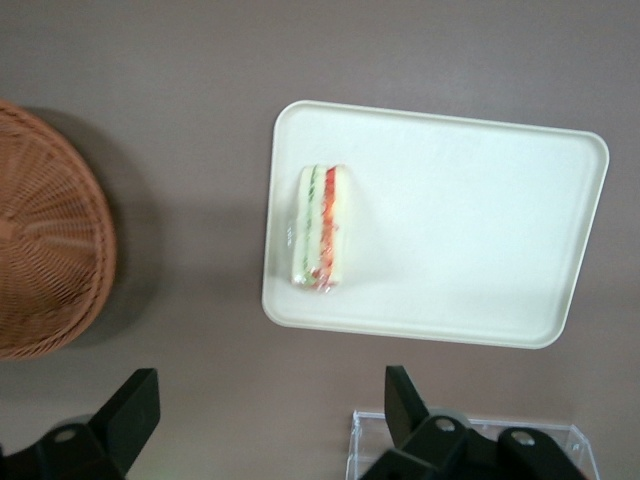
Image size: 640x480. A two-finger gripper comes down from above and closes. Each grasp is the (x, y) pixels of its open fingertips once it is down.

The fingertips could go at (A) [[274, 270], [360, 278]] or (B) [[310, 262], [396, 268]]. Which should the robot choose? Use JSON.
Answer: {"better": "A", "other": "finger_hits_object"}

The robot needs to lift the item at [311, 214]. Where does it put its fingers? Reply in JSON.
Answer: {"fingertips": [[283, 251], [349, 273]]}

